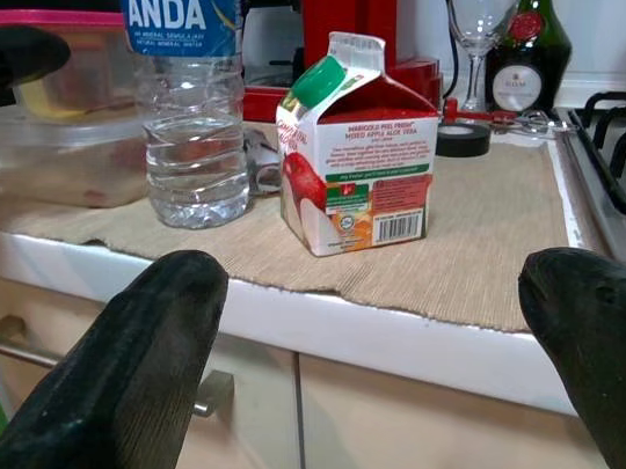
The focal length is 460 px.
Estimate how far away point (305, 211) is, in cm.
24.7
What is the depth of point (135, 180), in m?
0.32
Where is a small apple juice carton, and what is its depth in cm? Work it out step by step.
Position in the image: (352, 148)
Opposite edges: (352, 33), (365, 247)
Apparent size = sqrt((365 - 352)^2 + (247 - 33)^2) = 214 px
Physical size ≈ 11.3 cm
Depth = focal length * physical size / apparent size = 460 * 11.3 / 214 = 24.3 cm
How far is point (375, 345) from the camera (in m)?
0.21
